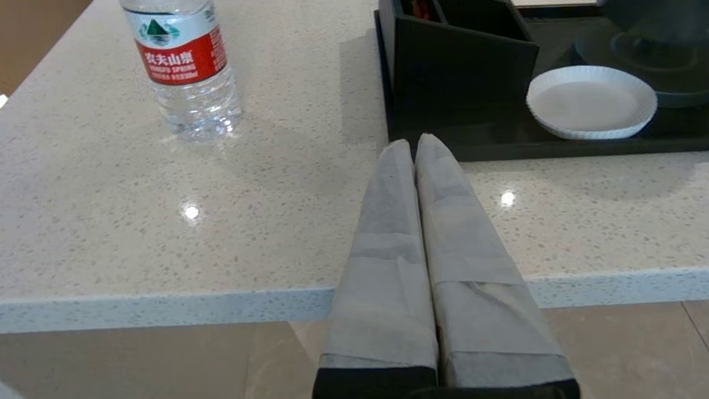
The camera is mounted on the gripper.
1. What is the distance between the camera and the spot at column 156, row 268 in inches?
Depth: 12.7 in.
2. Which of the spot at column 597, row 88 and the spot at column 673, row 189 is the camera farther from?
The spot at column 597, row 88, I'd say.
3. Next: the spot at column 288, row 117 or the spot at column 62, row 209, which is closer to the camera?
the spot at column 62, row 209
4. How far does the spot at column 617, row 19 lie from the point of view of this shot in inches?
The spot at column 617, row 19 sits about 15.5 in away.
